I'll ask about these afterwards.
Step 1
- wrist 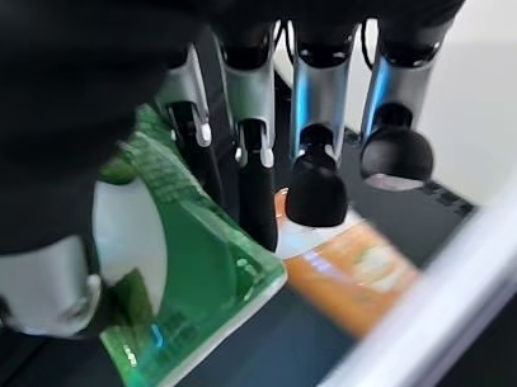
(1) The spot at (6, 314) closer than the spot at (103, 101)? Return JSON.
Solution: {"estimate": false}
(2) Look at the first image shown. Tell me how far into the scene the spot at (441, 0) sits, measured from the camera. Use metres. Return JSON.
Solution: {"estimate_m": 0.076}
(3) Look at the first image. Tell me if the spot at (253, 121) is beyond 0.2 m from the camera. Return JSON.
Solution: {"estimate": false}
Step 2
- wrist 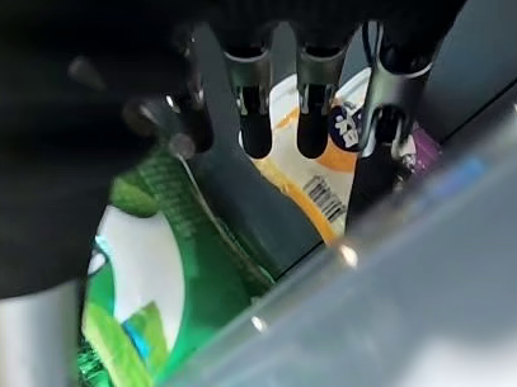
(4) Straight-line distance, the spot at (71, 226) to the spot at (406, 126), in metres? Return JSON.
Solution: {"estimate_m": 0.086}
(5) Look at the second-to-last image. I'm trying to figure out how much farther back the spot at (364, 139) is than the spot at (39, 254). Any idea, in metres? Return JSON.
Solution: {"estimate_m": 0.046}
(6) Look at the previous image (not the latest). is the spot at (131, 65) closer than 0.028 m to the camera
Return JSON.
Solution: {"estimate": false}
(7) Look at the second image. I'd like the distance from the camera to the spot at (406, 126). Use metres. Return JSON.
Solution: {"estimate_m": 0.110}
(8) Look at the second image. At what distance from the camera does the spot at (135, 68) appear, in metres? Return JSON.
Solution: {"estimate_m": 0.060}
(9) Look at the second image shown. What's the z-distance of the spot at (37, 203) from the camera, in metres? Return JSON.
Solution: {"estimate_m": 0.064}
